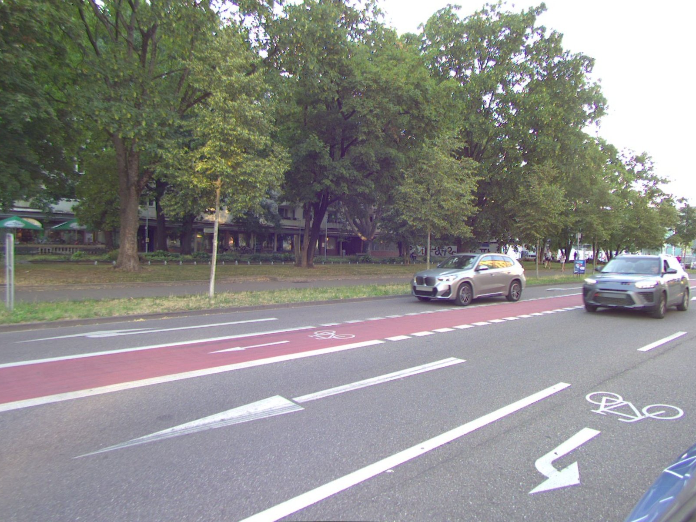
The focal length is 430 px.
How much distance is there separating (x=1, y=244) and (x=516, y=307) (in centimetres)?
3790

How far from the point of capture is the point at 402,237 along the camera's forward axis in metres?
27.8

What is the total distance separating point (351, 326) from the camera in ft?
29.0

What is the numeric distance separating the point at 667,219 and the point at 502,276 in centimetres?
4059

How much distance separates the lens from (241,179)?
451 inches

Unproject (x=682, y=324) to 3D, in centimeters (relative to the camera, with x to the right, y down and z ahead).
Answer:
(735, 135, 981)

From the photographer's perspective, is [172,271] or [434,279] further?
[172,271]

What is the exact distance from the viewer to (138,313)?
964cm

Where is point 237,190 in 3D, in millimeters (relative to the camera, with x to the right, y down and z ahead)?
(-3064, -1868, 11782)

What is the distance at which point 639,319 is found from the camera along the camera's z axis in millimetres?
10561

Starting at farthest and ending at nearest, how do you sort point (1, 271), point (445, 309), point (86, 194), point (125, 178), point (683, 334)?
point (86, 194)
point (125, 178)
point (1, 271)
point (445, 309)
point (683, 334)

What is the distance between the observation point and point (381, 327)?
8.85 meters

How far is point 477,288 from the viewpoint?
13.7 m

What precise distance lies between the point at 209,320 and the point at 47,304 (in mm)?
4445

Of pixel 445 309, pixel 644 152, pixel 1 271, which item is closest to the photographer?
pixel 445 309

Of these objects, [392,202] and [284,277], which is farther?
[392,202]

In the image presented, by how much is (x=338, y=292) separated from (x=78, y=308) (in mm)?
8152

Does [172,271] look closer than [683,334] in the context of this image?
No

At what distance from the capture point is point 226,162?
11.6m

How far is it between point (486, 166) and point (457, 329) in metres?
20.1

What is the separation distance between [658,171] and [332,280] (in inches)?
1977

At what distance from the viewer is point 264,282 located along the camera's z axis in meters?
17.7

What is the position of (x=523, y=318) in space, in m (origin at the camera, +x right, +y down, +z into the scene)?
(4.17, 1.31, 10.46)
